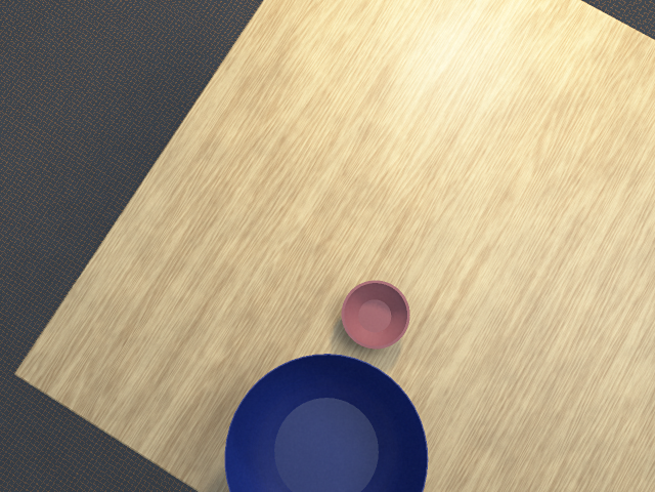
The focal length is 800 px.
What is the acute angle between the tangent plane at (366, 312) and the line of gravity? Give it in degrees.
90 deg.

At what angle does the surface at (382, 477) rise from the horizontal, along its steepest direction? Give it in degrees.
40 deg.

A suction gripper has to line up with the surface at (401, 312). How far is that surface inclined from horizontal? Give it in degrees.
48 deg.

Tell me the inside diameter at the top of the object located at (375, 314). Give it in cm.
7.7 cm.

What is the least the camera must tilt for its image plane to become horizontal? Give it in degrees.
11 deg.

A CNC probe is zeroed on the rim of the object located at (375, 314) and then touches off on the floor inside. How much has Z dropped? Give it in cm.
2.0 cm.

